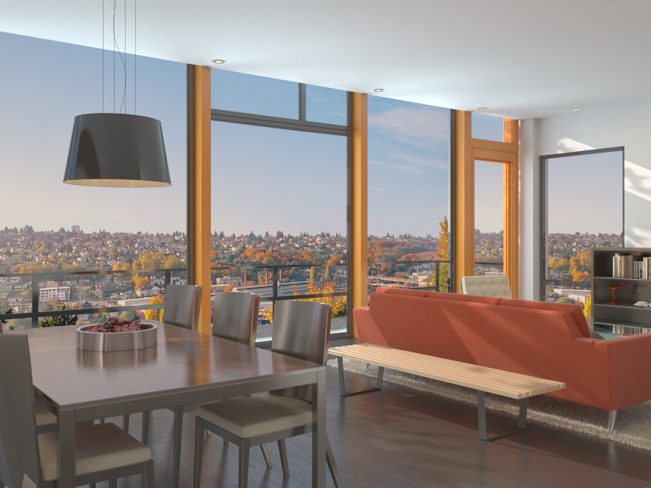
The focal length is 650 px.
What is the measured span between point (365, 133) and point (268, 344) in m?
2.93

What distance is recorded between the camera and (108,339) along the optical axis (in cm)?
341

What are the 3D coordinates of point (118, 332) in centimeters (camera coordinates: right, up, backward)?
(-108, -46, -342)

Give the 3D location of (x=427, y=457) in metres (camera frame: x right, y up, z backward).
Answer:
(0.61, -1.27, -3.87)

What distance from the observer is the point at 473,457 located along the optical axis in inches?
152

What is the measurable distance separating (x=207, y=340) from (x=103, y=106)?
3.75 metres

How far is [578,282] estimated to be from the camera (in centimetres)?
964

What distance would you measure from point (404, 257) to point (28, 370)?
7068 millimetres

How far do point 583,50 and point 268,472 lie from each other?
200 inches

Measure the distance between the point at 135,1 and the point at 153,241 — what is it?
263 cm

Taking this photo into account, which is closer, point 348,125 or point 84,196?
point 84,196

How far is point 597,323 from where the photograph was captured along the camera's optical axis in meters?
6.28

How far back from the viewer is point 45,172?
6.26 m

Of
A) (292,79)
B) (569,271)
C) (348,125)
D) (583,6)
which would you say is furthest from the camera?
(569,271)

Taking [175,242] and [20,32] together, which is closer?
[20,32]

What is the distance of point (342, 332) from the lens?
840 centimetres

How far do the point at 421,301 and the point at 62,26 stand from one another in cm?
391

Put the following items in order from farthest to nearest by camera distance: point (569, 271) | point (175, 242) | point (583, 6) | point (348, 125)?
1. point (569, 271)
2. point (348, 125)
3. point (175, 242)
4. point (583, 6)

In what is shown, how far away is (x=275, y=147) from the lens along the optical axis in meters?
7.79

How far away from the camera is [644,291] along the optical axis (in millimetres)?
8636

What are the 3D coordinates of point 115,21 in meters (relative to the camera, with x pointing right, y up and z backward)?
(-1.79, 1.90, -5.56)

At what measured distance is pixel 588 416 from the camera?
458 cm

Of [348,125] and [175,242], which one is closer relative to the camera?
[175,242]
